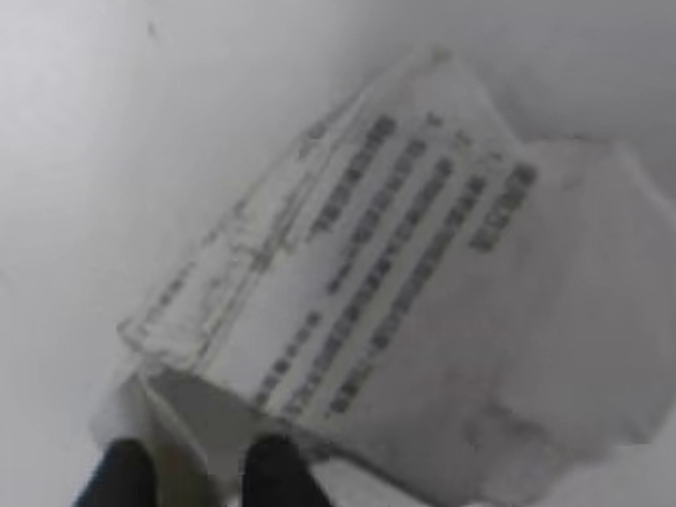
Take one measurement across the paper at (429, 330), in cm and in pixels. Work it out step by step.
Actual size ≈ 5.5 cm
Opposite edges: (313, 447), (613, 146)
Size in the image = √((613 - 313)² + (447 - 146)²) = 425 px
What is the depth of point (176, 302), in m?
0.112
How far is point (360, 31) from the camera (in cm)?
11.6
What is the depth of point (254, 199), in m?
0.112
